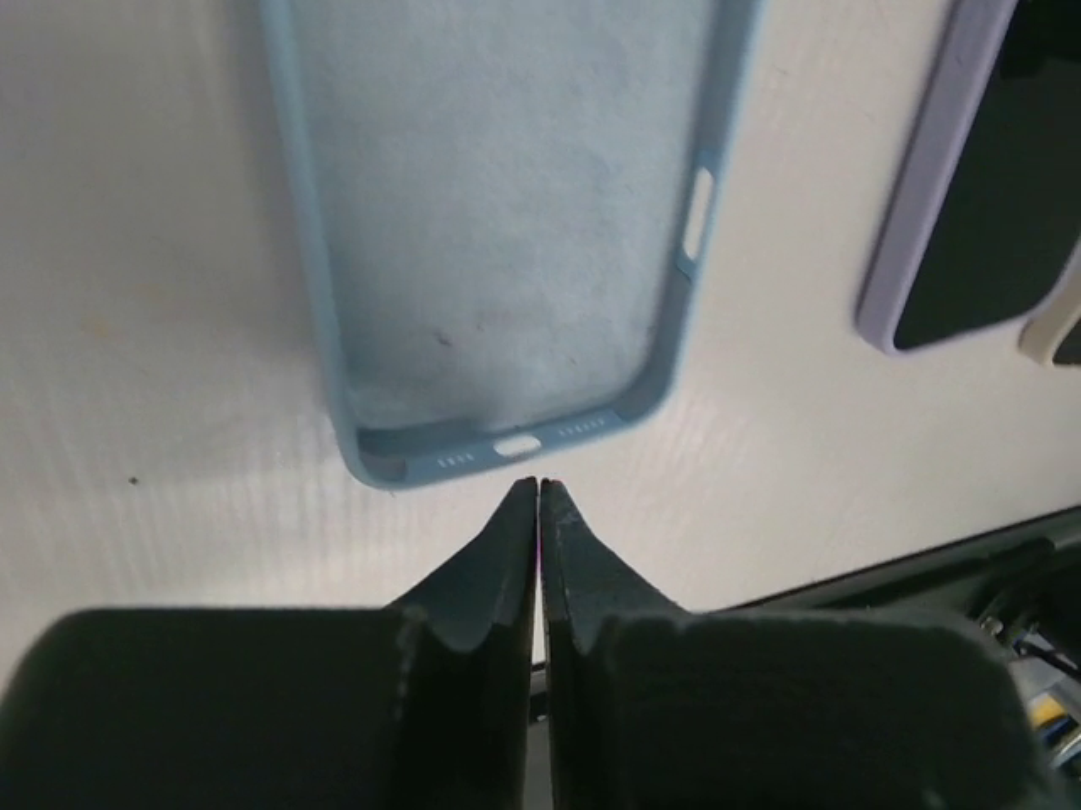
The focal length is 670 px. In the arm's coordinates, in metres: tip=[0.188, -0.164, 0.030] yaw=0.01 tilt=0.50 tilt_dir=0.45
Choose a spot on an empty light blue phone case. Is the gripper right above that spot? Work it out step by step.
Empty light blue phone case: at (507, 221)
Spot straight below the gripper: (505, 446)
Offset right in the picture ≈ 0.003 m
Offset up in the picture ≈ 0.056 m
Picture right, in the arm's axes = (cos(yaw), sin(yaw)) = (cos(0.01), sin(0.01)) = (1.000, 0.010)
Picture up, in the arm's axes = (-sin(yaw), cos(yaw)) = (-0.010, 1.000)
Move = offset right × picture right + offset up × picture up = 0.003 × (1.000, 0.010) + 0.056 × (-0.010, 1.000) = (0.002, 0.056) m
New position = tip + move = (0.188, -0.164) + (0.002, 0.056) = (0.190, -0.108) m
Distance to move = √(0.002² + 0.056²) = 0.056 m
Lined up (within 0.02 m)? 0.056 ≥ 0.02, so no
